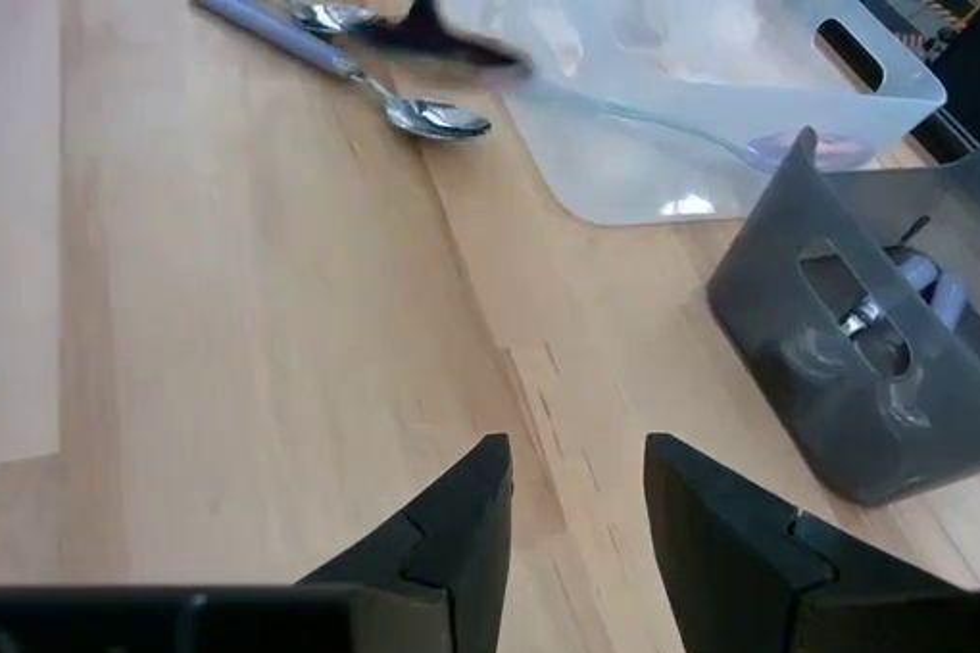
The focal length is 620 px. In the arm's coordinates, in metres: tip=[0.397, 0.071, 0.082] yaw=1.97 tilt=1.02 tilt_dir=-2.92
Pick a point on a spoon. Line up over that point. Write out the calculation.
Spoon: pixel (427, 118)
Where the gripper would land: (473, 599)
Offset right in the image ≈ -0.036 m
Offset up in the image ≈ 0.202 m
Image right, in the arm's axes = (cos(yaw), sin(yaw)) = (cos(1.97), sin(1.97)) = (-0.389, 0.921)
Image up, in the arm's axes = (-sin(yaw), cos(yaw)) = (-0.921, -0.389)
Move = offset right · image right + offset up · image up = -0.036 · (-0.389, 0.921) + 0.202 · (-0.921, -0.389) = (-0.172, -0.112) m
Goal = tip + move = (0.397, 0.071) + (-0.172, -0.112) = (0.225, -0.041) m
Distance to move = √((-0.172)² + (-0.112)²) = 0.205 m
Lined up to begin with (within 0.02 m)? 0.205 ≥ 0.02, so no
